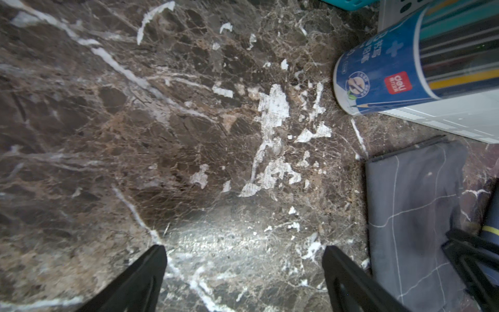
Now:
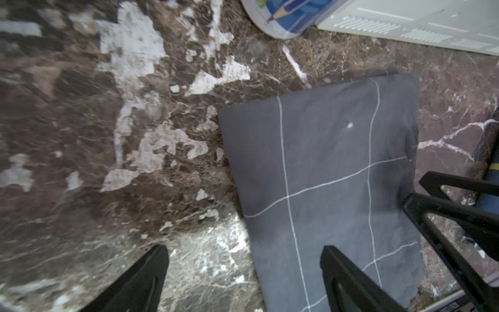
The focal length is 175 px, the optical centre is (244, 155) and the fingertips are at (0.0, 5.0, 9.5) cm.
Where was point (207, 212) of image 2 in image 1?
[293, 224]
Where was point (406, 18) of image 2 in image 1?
[430, 115]
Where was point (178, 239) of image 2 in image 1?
[273, 240]
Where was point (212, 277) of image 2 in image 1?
[287, 275]
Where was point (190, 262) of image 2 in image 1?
[277, 260]
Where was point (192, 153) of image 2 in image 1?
[291, 180]
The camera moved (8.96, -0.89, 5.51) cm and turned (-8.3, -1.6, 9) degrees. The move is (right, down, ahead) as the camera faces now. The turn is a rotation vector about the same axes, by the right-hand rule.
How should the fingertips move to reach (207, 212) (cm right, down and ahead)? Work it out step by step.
Same point in image 1: (293, 224)
Lens distortion: small
With the camera's turn undone = (293, 224) rotated by (8.3, 1.6, -9) degrees = (304, 188)
Disparity in x = 304 - 207 = 97 px
Pixels from centre = 304 - 244 = 60 px
Depth = (focal length * move right - pixels from centre * move ahead) / disparity = (175 * 8.96 - 60 * 5.51) / 97 = (1568 - 330.6) / 97 = 1237.4 / 97 = 12.8 cm
Right of the camera ≈ -2.7 cm
Down from the camera ≈ 3.9 cm
From the fingertips = (right, down, depth) - fingertips = (-2.7, 3.9, 12.8) - (0.0, 5.0, 9.5) = (-2.7, -1.1, 3.3) cm
Between the fingers? no
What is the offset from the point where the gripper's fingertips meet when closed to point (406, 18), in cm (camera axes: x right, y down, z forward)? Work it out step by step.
Same point in image 1: (430, 115)
Lens distortion: small
With the camera's turn undone = (430, 115) rotated by (8.3, 1.6, -9) degrees = (441, 53)
Disparity in x = 441 - 406 = 35 px
Pixels from centre = 441 - 244 = 197 px
Depth = (focal length * move right - pixels from centre * move ahead) / disparity = (175 * 8.96 - 197 * 5.51) / 35 = (1568 - 1085.47) / 35 = 482.53 / 35 = 13.8 cm
Right of the camera ≈ 12.9 cm
Down from the camera ≈ -10.2 cm
From the fingertips = (right, down, depth) - fingertips = (12.9, -10.2, 13.8) - (0.0, 5.0, 9.5) = (12.9, -15.2, 4.3) cm
Between the fingers? no
